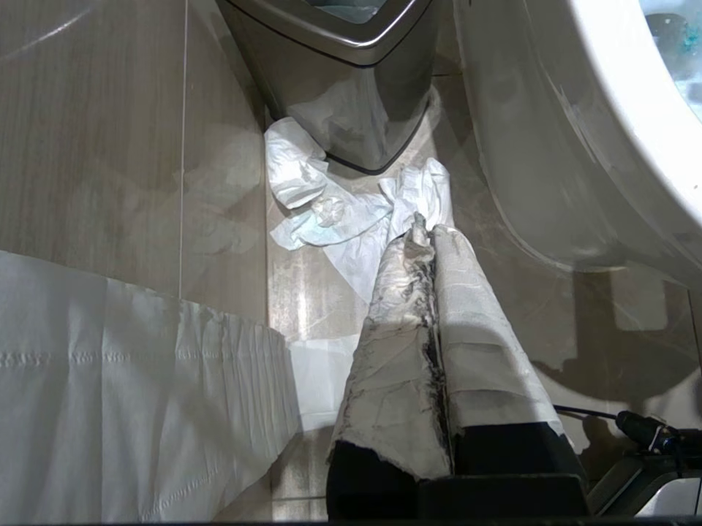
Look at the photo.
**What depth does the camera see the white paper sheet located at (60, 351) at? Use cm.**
12.7

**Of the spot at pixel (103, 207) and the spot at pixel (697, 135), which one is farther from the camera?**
spot at pixel (103, 207)

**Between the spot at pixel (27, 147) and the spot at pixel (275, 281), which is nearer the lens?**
spot at pixel (27, 147)

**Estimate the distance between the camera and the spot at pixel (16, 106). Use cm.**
26.0

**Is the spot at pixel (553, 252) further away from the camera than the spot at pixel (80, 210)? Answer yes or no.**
yes

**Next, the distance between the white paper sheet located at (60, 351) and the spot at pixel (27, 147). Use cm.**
18.9

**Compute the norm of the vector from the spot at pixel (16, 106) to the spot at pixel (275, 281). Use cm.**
48.7

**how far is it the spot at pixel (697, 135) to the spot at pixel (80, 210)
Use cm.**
37.9

